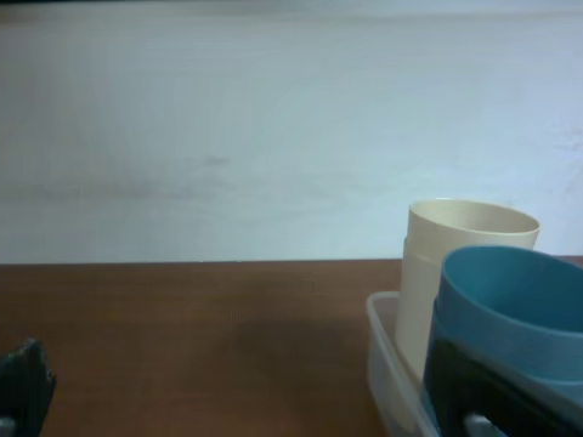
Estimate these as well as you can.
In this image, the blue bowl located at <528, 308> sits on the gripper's right.
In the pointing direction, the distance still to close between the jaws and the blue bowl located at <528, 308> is 134 mm.
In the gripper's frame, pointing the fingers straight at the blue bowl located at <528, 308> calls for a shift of 188 mm right and 93 mm down.
